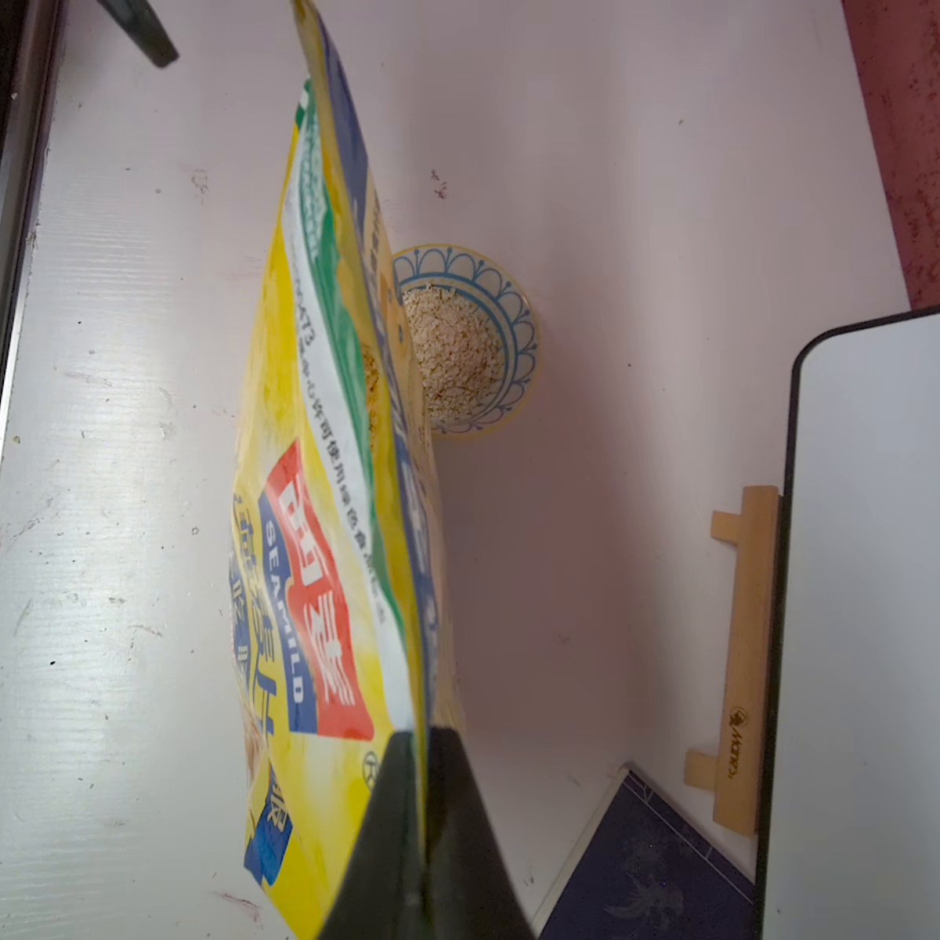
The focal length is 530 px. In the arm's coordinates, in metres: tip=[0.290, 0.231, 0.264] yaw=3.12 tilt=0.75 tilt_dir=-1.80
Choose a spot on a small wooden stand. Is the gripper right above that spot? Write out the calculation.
Small wooden stand: pixel (727, 775)
Spot straight below the gripper: (421, 761)
Offset right in the picture ≈ 0.218 m
Offset up in the picture ≈ -0.058 m
Picture right, in the arm's axes = (cos(yaw), sin(yaw)) = (cos(3.12), sin(3.12)) = (-1.000, 0.022)
Picture up, in the arm's axes = (-sin(yaw), cos(yaw)) = (-0.022, -1.000)
Move = offset right × picture right + offset up × picture up = 0.218 × (-1.000, 0.022) + (-0.058) × (-0.022, -1.000) = (-0.217, 0.063) m
Target = tip + move = (0.290, 0.231) + (-0.217, 0.063) = (0.073, 0.294) m
Distance to move = √((-0.217)² + 0.063²) = 0.226 m
Lined up (within 0.02 m)? 0.226 ≥ 0.02, so no
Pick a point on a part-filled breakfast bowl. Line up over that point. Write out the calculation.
Part-filled breakfast bowl: pixel (465, 305)
Spot straight below the gripper: (421, 761)
Offset right in the picture ≈ 0.067 m
Offset up in the picture ≈ 0.211 m
Picture right, in the arm's axes = (cos(yaw), sin(yaw)) = (cos(3.12), sin(3.12)) = (-1.000, 0.022)
Picture up, in the arm's axes = (-sin(yaw), cos(yaw)) = (-0.022, -1.000)
Move = offset right × picture right + offset up × picture up = 0.067 × (-1.000, 0.022) + 0.211 × (-0.022, -1.000) = (-0.072, -0.210) m
Target = tip + move = (0.290, 0.231) + (-0.072, -0.210) = (0.218, 0.021) m
Distance to move = √((-0.072)² + (-0.210)²) = 0.222 m
Lined up already (within 0.02 m)? 0.222 ≥ 0.02, so no
